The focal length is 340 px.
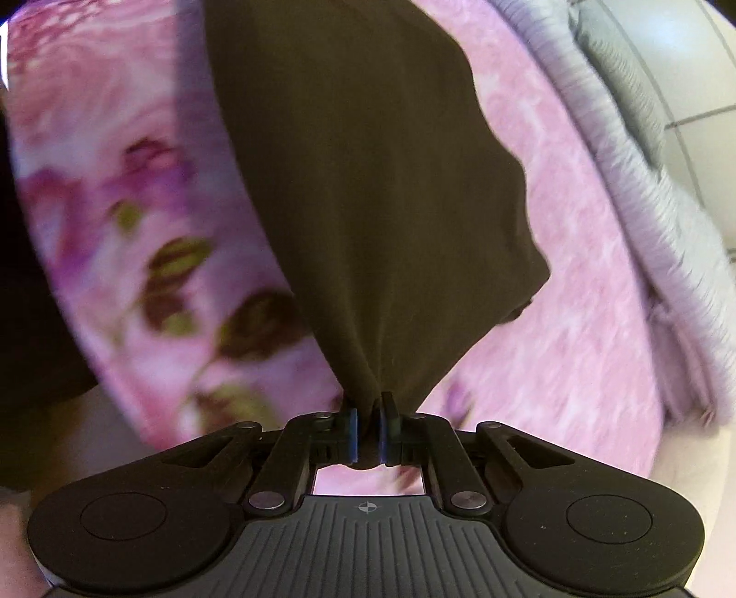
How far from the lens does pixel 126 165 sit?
137 mm

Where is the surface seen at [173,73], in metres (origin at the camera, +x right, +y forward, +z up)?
(-0.120, 0.150, 0.154)

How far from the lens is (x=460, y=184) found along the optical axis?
0.747 ft

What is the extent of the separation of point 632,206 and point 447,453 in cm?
71.4

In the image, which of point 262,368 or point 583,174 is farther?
point 583,174

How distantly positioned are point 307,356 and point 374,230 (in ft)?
0.24

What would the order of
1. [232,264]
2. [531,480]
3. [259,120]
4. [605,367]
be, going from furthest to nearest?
[605,367] > [232,264] > [259,120] > [531,480]

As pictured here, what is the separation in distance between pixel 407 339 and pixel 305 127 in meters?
0.12

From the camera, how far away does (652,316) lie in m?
0.58

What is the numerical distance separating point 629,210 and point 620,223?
0.132 feet

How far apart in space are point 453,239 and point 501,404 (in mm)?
151

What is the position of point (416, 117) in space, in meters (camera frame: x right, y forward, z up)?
(0.036, 0.207, 0.138)

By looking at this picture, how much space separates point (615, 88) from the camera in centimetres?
43.6

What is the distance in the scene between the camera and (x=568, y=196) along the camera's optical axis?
0.41 metres

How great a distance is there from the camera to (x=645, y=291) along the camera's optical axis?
577 mm

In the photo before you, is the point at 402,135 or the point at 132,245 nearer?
the point at 132,245

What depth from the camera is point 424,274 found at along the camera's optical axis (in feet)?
0.65

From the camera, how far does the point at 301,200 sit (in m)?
0.14

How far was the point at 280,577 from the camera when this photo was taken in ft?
0.13

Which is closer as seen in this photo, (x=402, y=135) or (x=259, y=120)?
(x=259, y=120)

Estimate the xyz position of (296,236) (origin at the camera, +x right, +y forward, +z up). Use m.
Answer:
(-0.028, 0.138, 0.034)

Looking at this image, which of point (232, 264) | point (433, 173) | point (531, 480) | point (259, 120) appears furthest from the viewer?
point (433, 173)

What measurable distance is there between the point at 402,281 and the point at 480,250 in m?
0.08
